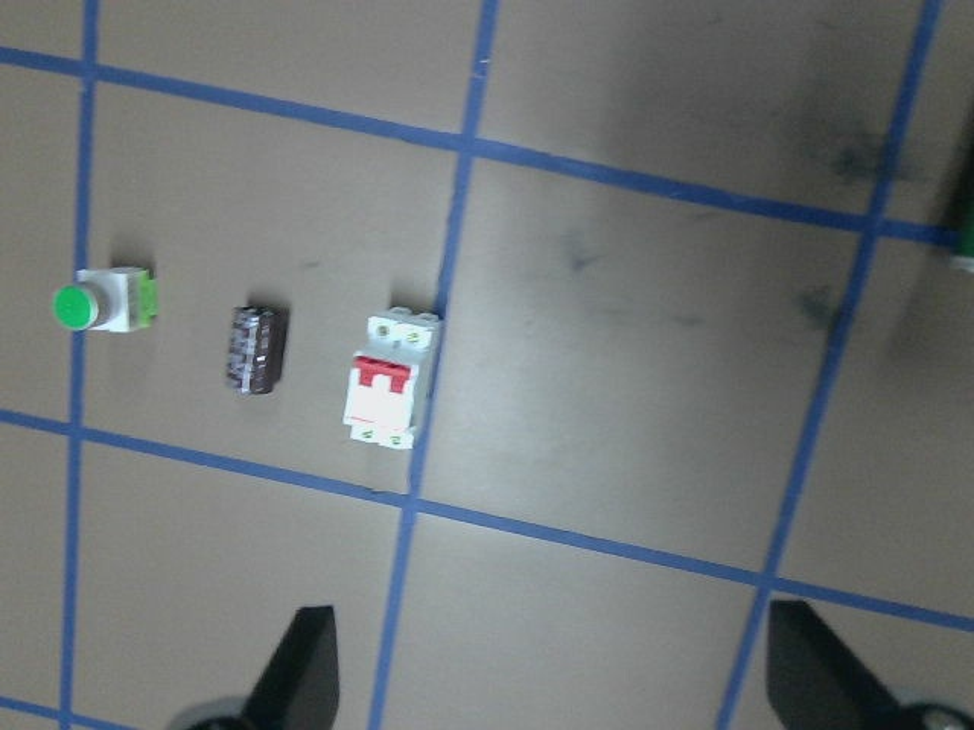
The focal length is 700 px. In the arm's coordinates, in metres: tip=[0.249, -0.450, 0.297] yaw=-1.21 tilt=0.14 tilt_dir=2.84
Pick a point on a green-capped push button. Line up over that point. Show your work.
Green-capped push button: pixel (76, 304)
Spot straight below the gripper: (549, 358)
Gap right in the picture ≈ -0.284 m
Gap up in the picture ≈ 0.040 m
Picture right, in the arm's axes = (cos(yaw), sin(yaw)) = (cos(-1.21), sin(-1.21)) = (0.353, -0.936)
Picture up, in the arm's axes = (-sin(yaw), cos(yaw)) = (0.936, 0.353)
Move = gap right · picture right + gap up · picture up = -0.284 · (0.353, -0.936) + 0.040 · (0.936, 0.353) = (-0.063, 0.280) m
Goal = tip + move = (0.249, -0.450) + (-0.063, 0.280) = (0.186, -0.170) m
Distance to move = √((-0.063)² + 0.280²) = 0.287 m
Lined up to begin with (within 0.02 m)? 0.287 ≥ 0.02, so no
